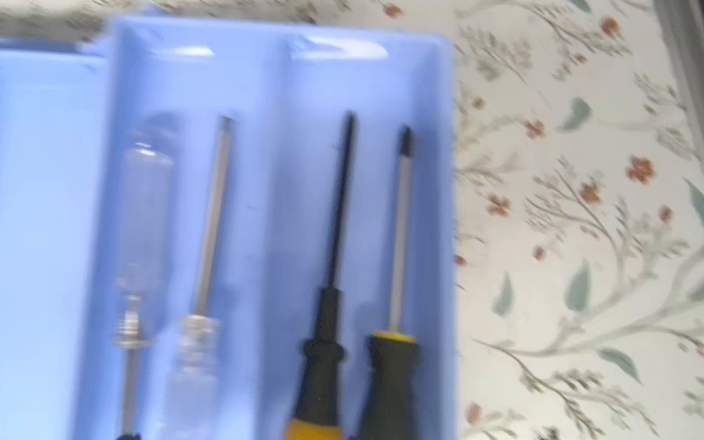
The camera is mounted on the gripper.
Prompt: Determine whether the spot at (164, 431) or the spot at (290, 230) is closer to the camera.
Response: spot at (164, 431)

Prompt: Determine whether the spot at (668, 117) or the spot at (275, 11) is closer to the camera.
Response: spot at (275, 11)

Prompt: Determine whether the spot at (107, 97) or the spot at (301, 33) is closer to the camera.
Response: spot at (107, 97)

